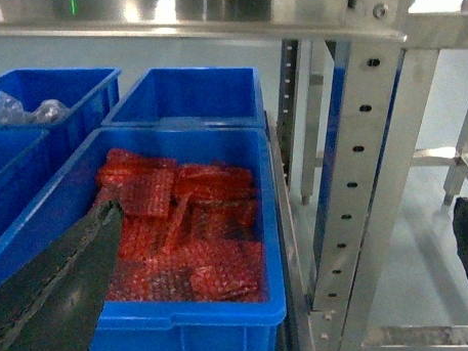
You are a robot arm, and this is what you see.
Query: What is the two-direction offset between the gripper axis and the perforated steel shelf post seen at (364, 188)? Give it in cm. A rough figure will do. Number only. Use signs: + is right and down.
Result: (12, 23)
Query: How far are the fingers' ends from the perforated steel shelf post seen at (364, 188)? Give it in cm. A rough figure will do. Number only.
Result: 40
